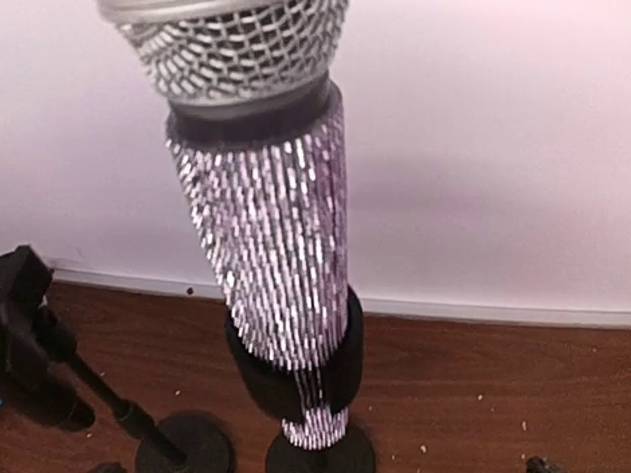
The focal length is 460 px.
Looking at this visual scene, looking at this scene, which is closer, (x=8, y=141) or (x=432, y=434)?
(x=432, y=434)

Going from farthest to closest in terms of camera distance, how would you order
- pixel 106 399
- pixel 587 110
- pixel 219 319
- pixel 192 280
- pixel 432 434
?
pixel 192 280, pixel 219 319, pixel 432 434, pixel 587 110, pixel 106 399

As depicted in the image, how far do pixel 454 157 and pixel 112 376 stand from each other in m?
0.47

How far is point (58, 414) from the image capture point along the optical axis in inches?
8.23

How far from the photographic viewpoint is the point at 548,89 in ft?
1.14

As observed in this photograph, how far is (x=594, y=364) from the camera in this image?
46.2 centimetres

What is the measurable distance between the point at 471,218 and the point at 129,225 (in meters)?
0.42

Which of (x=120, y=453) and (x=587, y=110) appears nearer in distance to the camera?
(x=587, y=110)

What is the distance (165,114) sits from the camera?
43.9cm

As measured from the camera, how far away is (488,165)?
0.41m

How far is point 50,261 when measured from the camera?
2.178 ft

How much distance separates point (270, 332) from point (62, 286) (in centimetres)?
62.4

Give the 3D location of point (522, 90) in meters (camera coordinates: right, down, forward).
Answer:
(0.179, -0.127, 0.354)

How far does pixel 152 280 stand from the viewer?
2.047ft

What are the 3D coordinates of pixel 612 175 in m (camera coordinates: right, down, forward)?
(0.297, -0.063, 0.387)

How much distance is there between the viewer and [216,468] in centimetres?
40.9

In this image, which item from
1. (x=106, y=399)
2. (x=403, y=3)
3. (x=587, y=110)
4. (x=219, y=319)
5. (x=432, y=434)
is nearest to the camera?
(x=106, y=399)

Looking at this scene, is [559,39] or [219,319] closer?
[559,39]

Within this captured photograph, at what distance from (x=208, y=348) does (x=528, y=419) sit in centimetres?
38.0

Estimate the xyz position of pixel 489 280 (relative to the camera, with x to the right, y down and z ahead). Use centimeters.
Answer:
(20.9, 5.2, 52.0)

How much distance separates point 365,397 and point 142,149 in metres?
0.36

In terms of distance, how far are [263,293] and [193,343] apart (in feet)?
1.49

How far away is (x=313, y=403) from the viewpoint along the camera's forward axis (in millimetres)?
162
